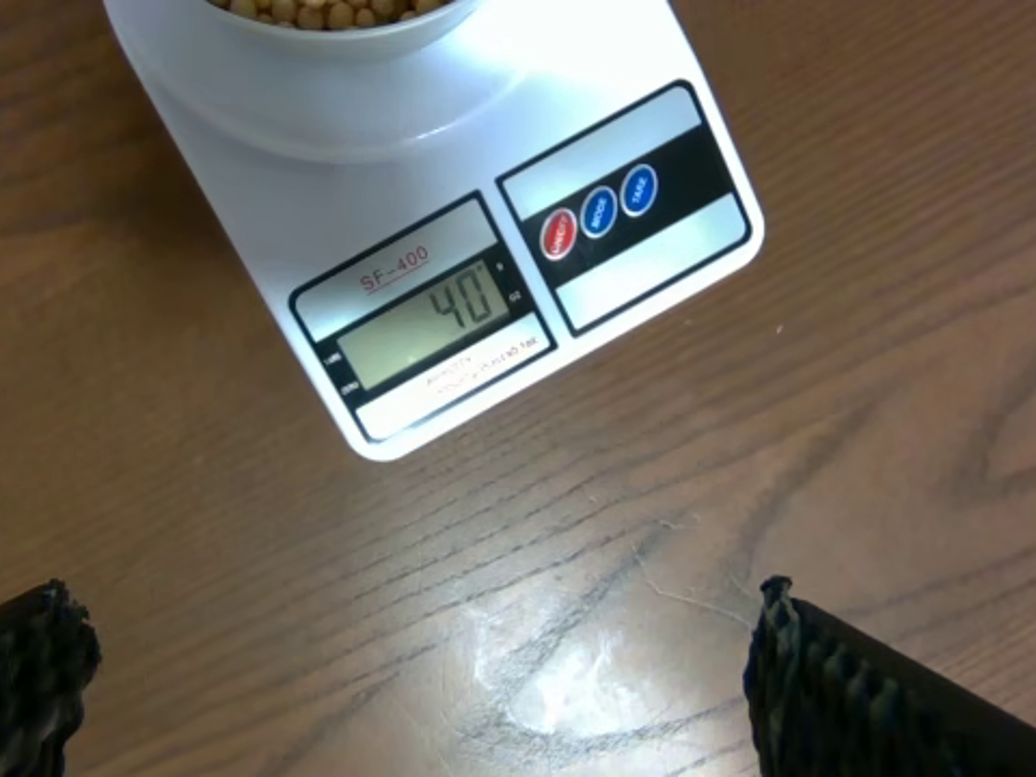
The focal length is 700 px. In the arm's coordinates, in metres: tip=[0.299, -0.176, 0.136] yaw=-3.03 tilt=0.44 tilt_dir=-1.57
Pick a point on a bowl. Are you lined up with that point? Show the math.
Bowl: pixel (385, 42)
Going straight down, the gripper lands at: (402, 478)
Gap right in the image ≈ -0.007 m
Gap up in the image ≈ 0.111 m
Image right, in the arm's axes = (cos(yaw), sin(yaw)) = (cos(-3.03), sin(-3.03)) = (-0.994, -0.111)
Image up, in the arm's axes = (-sin(yaw), cos(yaw)) = (0.111, -0.994)
Move = gap right × image right + gap up × image up = -0.007 × (-0.994, -0.111) + 0.111 × (0.111, -0.994) = (0.019, -0.110) m
Target = tip + move = (0.299, -0.176) + (0.019, -0.110) = (0.318, -0.286) m
Length of the move = √(0.019² + (-0.110)²) = 0.112 m
Lined up (within 0.02 m)? 0.112 ≥ 0.02, so no
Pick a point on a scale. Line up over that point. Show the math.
Scale: pixel (480, 195)
Going straight down, the gripper lands at: (402, 478)
Gap right in the image ≈ 0.022 m
Gap up in the image ≈ 0.091 m
Image right, in the arm's axes = (cos(yaw), sin(yaw)) = (cos(-3.03), sin(-3.03)) = (-0.994, -0.111)
Image up, in the arm's axes = (-sin(yaw), cos(yaw)) = (0.111, -0.994)
Move = gap right × image right + gap up × image up = 0.022 × (-0.994, -0.111) + 0.091 × (0.111, -0.994) = (-0.012, -0.093) m
Target = tip + move = (0.299, -0.176) + (-0.012, -0.093) = (0.287, -0.269) m
Length of the move = √((-0.012)² + (-0.093)²) = 0.094 m
Lined up before moving (within 0.02 m)? 0.094 ≥ 0.02, so no
